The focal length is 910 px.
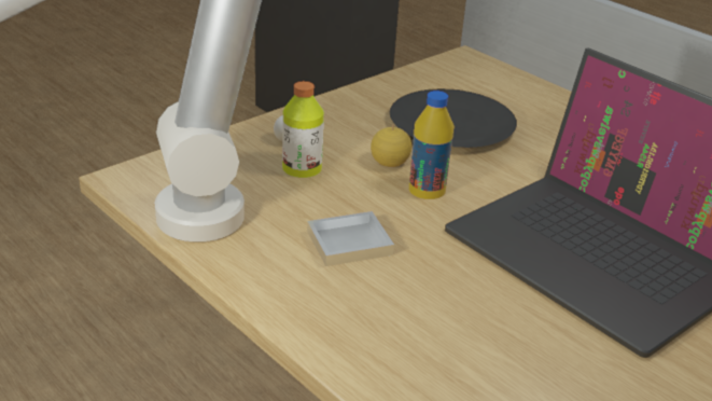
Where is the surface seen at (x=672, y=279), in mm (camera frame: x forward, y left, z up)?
(1248, -434, -109)

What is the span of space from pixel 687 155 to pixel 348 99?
64.5cm

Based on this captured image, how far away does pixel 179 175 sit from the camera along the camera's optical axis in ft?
4.01

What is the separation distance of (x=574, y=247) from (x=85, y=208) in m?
1.54

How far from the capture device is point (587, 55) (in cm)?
137.9

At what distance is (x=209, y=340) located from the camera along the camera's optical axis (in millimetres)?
2014

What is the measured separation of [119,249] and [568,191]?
50.04 inches

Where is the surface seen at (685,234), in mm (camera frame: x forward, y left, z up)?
(1304, -471, -49)

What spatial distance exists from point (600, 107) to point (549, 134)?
24.7 centimetres

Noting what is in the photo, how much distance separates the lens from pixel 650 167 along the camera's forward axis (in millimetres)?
1329

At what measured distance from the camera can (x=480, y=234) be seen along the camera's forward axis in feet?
4.32

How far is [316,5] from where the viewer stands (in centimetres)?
258.5

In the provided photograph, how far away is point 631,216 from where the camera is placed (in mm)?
1363

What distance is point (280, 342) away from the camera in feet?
3.66

